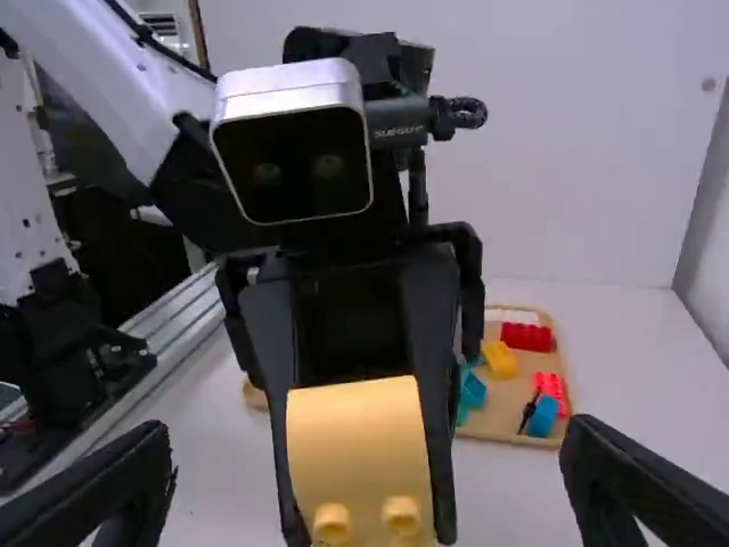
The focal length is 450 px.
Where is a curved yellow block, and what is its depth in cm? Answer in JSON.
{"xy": [357, 449], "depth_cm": 10.1}
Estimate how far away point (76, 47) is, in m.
0.245
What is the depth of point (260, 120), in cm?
11.2
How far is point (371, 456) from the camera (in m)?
0.101
